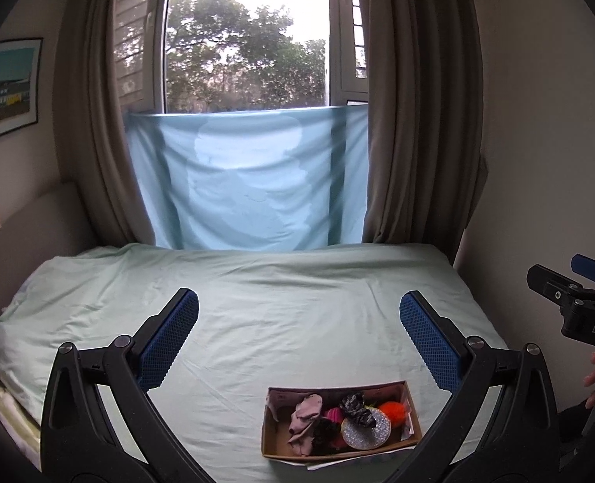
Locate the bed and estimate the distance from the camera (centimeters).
(285, 296), 87.0 centimeters

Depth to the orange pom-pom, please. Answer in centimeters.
about 41.5 centimeters

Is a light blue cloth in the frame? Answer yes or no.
yes

